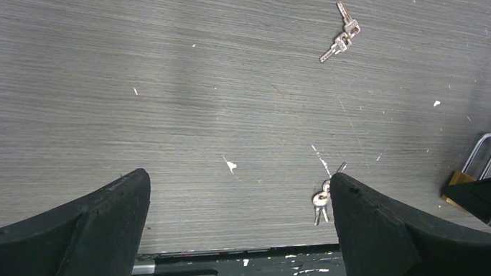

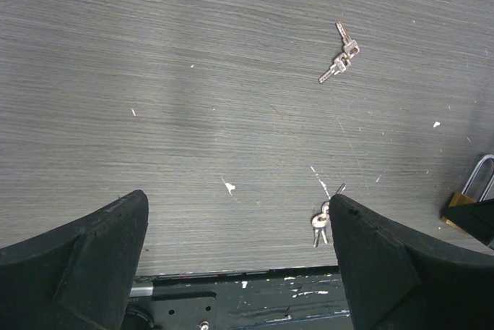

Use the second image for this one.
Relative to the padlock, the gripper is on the left.
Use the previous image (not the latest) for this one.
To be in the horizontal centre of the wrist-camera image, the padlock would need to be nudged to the left.
